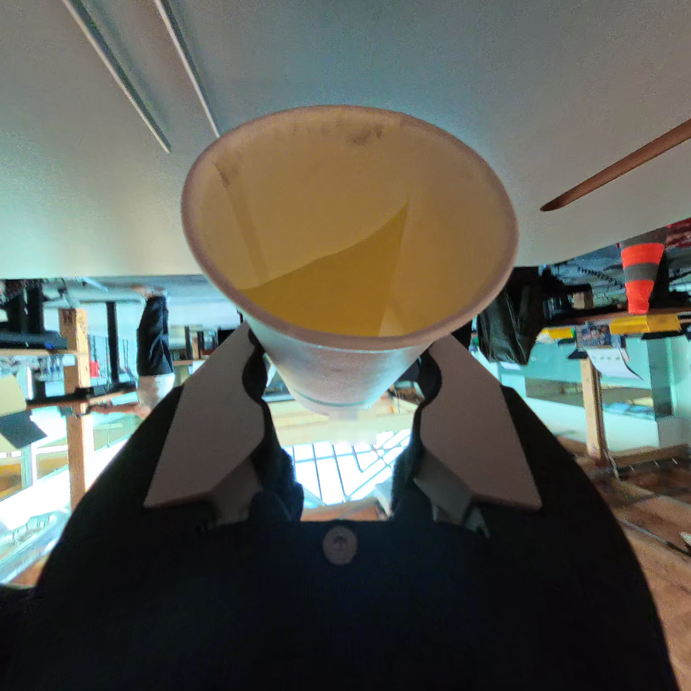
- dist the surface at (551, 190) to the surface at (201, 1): 221 millimetres
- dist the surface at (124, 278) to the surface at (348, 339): 3138 millimetres
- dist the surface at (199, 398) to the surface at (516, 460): 85 millimetres
